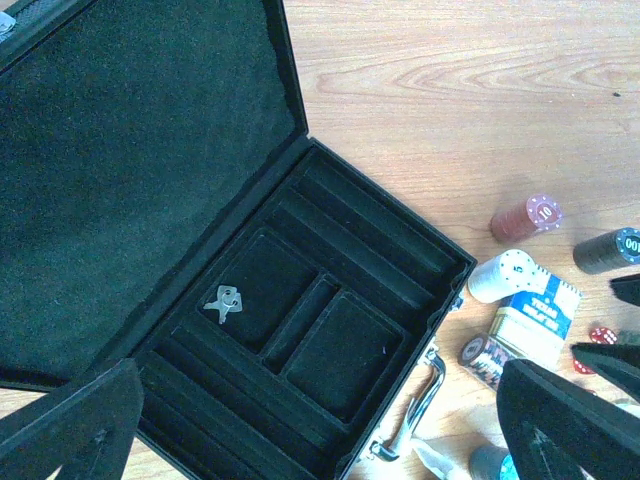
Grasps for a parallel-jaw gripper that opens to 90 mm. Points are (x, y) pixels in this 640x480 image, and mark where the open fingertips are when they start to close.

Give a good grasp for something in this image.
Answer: [[510, 196], [537, 247]]

